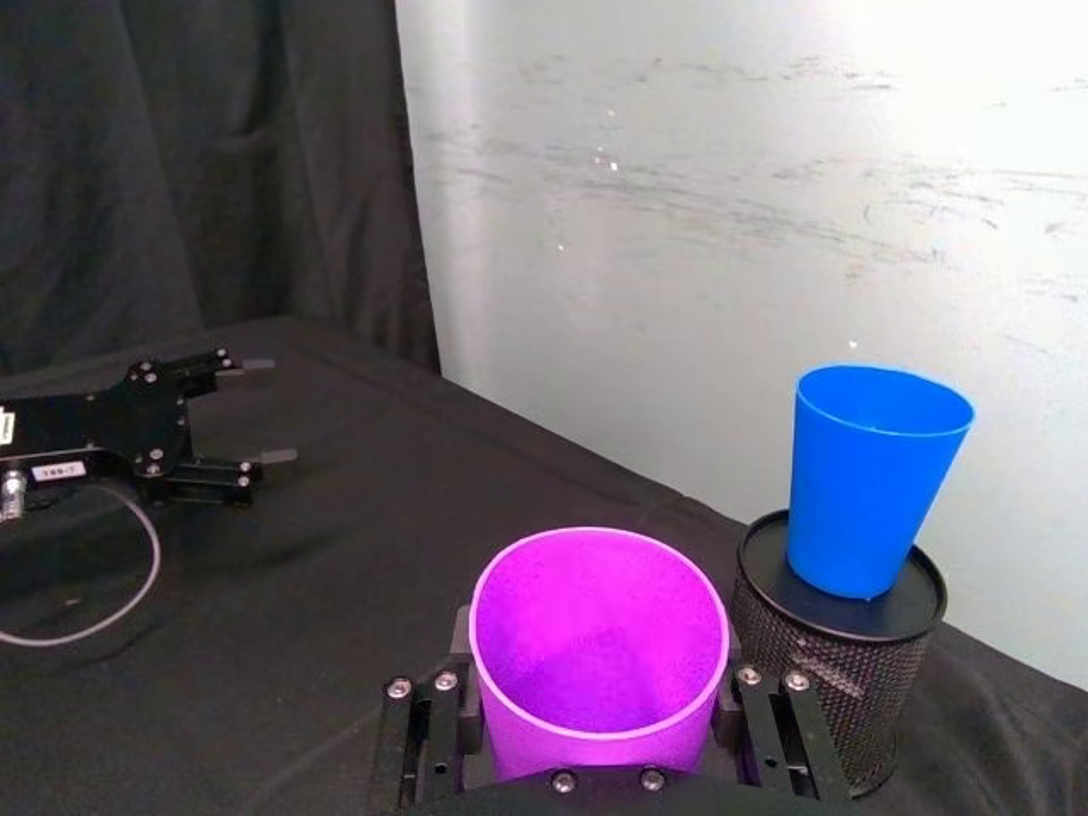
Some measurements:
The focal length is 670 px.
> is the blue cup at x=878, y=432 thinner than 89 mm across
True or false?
True.
